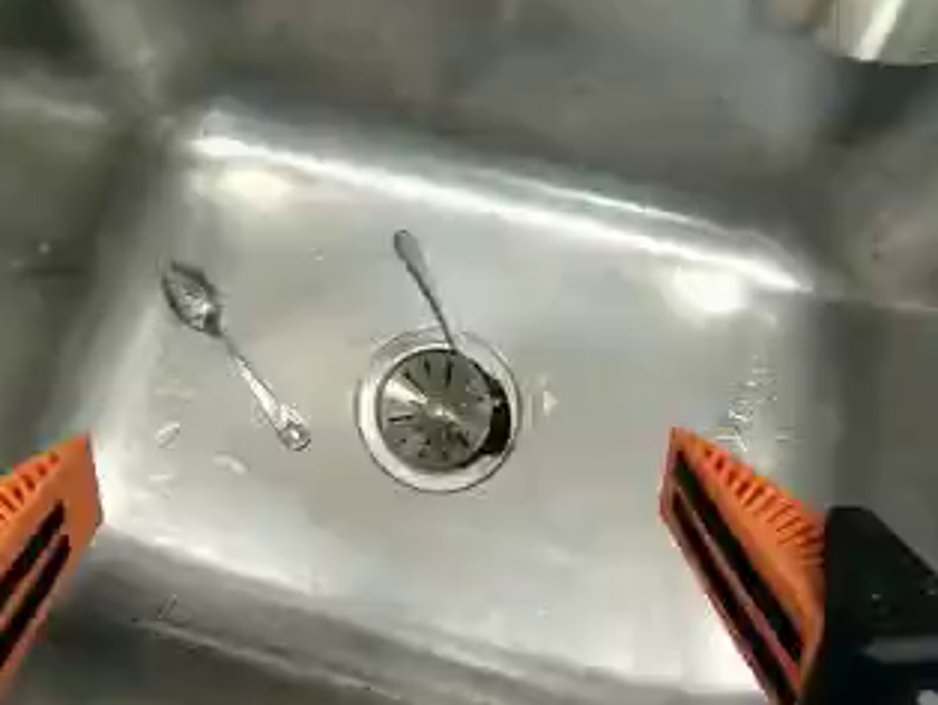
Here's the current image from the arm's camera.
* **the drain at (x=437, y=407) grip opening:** 11.0 centimeters
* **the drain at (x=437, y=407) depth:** 49.7 centimeters
